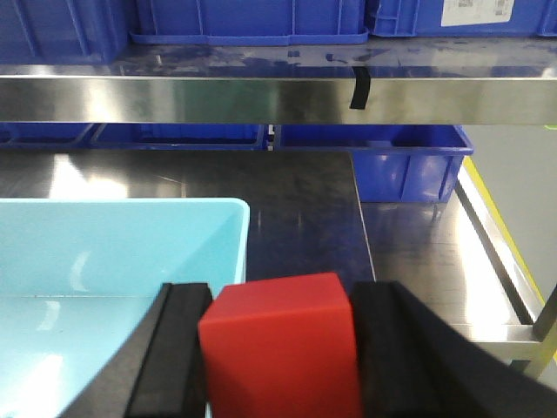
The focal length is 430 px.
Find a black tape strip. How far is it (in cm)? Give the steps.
Pixel: (362, 87)
Opposite edges: (359, 109), (362, 67)
Size in the image = sqrt((362 - 359)^2 + (109 - 67)^2) = 42 px
True size ≈ 5.1 cm
Distance = focal length * true size / size in the image = 430 * 5.1 / 42 = 52.2 cm
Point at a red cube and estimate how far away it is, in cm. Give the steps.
Pixel: (277, 335)
Opposite edges: (203, 359), (354, 344)
Size in the image = sqrt((354 - 203)^2 + (359 - 344)^2) = 152 px
True size ≈ 3.3 cm
Distance = focal length * true size / size in the image = 430 * 3.3 / 152 = 9.3 cm
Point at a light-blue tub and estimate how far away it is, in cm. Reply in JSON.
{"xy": [85, 266], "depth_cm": 35.7}
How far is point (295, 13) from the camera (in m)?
0.637
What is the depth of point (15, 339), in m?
0.343
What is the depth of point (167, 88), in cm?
51.0
